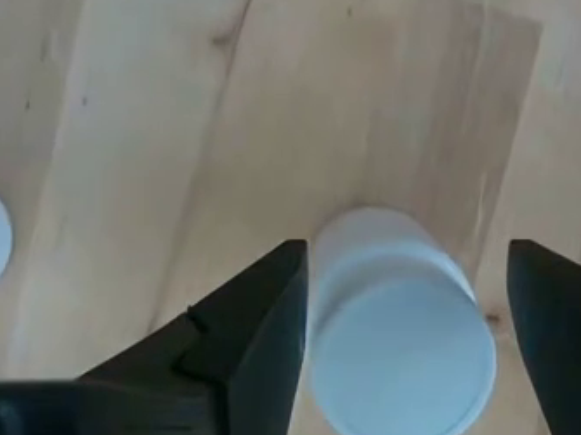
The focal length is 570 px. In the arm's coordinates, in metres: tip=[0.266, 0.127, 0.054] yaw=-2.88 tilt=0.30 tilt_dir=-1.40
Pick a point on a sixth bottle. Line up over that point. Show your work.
Sixth bottle: pixel (398, 350)
Spot straight below the gripper: (424, 271)
Offset right in the picture: about -0.006 m
Offset up in the picture: about -0.010 m
Picture right, in the arm's axes = (cos(yaw), sin(yaw)) = (cos(-2.88), sin(-2.88)) = (-0.966, -0.259)
Picture up, in the arm's axes = (-sin(yaw), cos(yaw)) = (0.259, -0.966)
Move = offset right * picture right + offset up * picture up = -0.006 * (-0.966, -0.259) + (-0.010) * (0.259, -0.966) = (0.003, 0.011) m
Target = tip + move = (0.266, 0.127) + (0.003, 0.011) = (0.269, 0.138) m
Length of the move = sqrt(0.003^2 + 0.011^2) = 0.011 m
Lined up already (within 0.02 m)? 0.011 < 0.02, so yes
